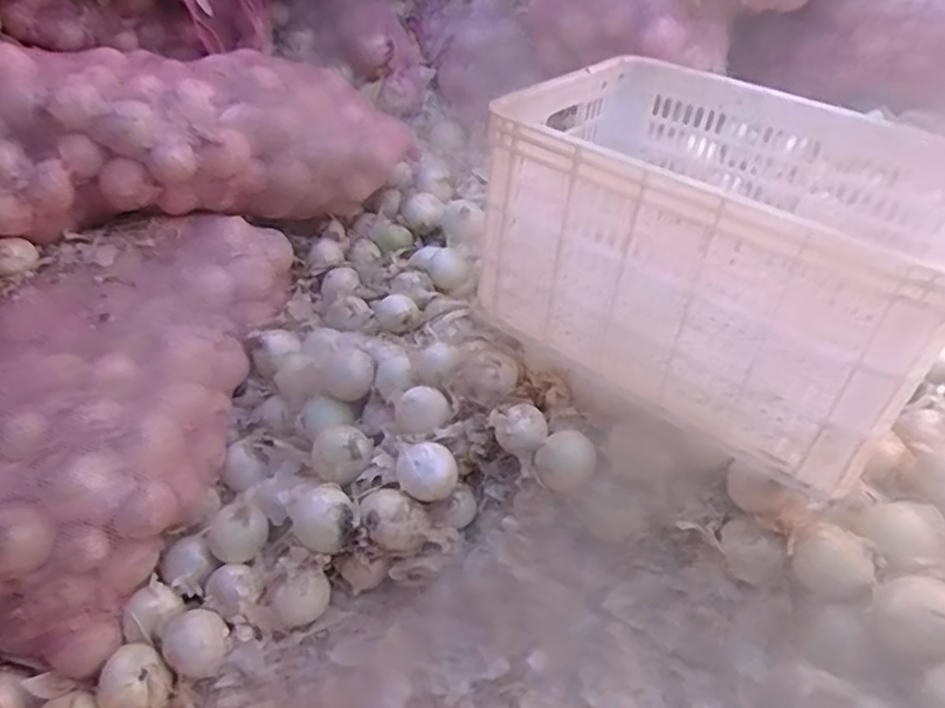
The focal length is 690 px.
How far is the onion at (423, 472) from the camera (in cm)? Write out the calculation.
Opposite edges: (395, 471), (458, 471)
Real size ≈ 8.4 cm
Size in the image = 458 - 395 = 63 px
Depth = focal length * real size / size in the image = 690 * 8.4 / 63 = 92.0 cm
